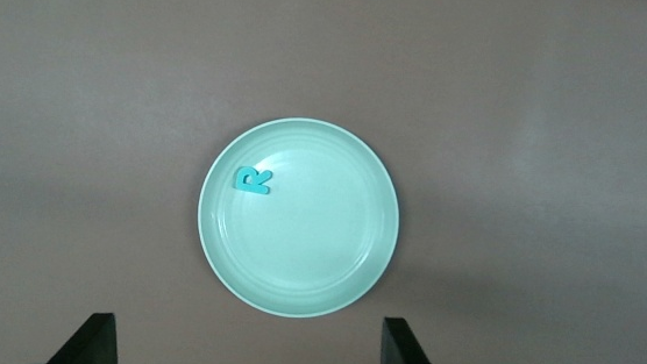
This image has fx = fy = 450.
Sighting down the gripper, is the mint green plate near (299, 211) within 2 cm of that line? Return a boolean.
False

